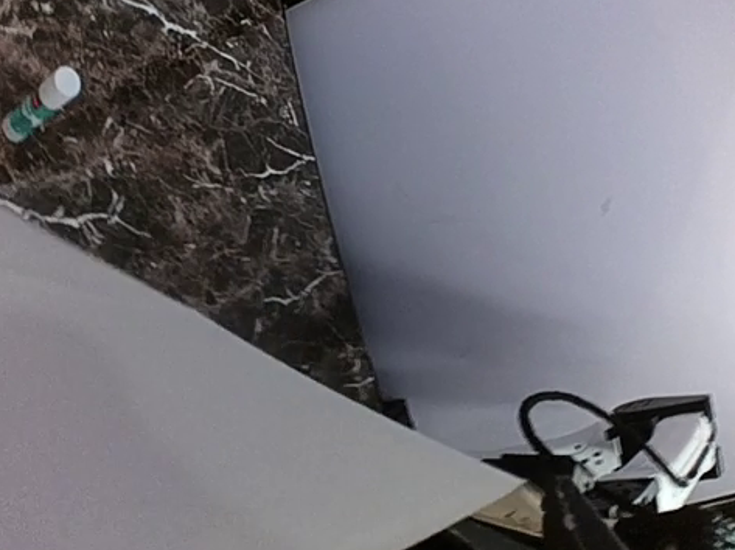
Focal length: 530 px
gripper lateral delta to the green glue stick (m; count right as positive): -0.27
approach-axis distance from the gripper tips to the green glue stick (m): 0.24
vertical aim offset for the green glue stick, gripper frame (m; count up as positive): 0.05
